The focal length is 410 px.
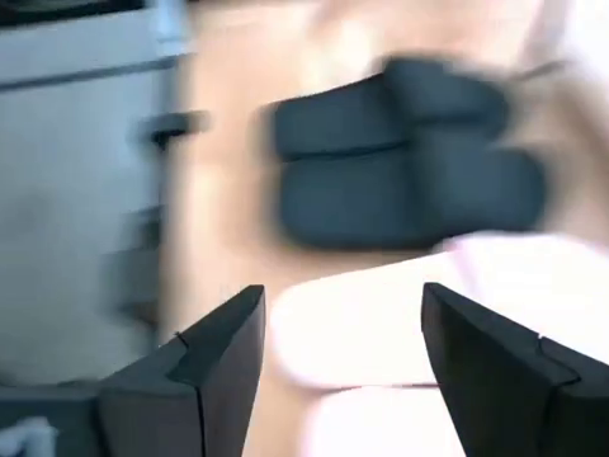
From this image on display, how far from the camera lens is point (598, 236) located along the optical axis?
1.086ft

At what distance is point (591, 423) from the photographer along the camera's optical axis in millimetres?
51

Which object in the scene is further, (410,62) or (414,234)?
(410,62)

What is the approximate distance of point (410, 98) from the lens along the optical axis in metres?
0.34

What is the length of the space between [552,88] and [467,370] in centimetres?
41.0

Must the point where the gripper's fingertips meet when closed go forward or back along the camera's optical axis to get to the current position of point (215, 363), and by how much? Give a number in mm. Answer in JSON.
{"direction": "back", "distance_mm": 46}

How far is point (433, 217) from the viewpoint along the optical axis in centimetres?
29.0

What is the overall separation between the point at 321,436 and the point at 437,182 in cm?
18.7

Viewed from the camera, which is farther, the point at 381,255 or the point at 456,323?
the point at 381,255

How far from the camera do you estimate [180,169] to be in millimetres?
396

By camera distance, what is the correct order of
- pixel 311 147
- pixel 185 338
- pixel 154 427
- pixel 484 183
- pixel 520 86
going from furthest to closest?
pixel 520 86 → pixel 311 147 → pixel 484 183 → pixel 185 338 → pixel 154 427

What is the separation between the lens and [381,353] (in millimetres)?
264

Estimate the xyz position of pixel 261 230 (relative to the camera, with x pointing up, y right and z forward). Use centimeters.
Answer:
(-0.2, -3.7, 35.5)

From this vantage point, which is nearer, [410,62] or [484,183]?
[484,183]

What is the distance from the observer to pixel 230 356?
0.07 metres

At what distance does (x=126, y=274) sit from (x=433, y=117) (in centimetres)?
26.8

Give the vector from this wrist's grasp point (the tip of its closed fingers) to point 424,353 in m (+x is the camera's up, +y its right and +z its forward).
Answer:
(-0.062, 0.068, 0.155)

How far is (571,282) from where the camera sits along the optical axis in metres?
0.27

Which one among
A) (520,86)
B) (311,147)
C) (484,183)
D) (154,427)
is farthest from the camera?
(520,86)

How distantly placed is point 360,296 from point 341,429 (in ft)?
0.28

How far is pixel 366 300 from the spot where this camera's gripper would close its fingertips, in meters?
0.18

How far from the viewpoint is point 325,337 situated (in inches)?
10.63

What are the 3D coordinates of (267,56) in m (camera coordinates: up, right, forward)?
(0.200, -0.044, 0.476)

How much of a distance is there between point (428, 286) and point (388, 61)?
12.67 inches

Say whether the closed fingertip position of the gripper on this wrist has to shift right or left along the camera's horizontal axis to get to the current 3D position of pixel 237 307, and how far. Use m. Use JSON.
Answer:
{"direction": "left", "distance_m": 0.024}

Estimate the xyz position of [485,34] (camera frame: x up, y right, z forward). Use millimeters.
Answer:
(224, 209, 473)

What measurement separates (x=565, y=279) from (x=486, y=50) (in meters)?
0.30
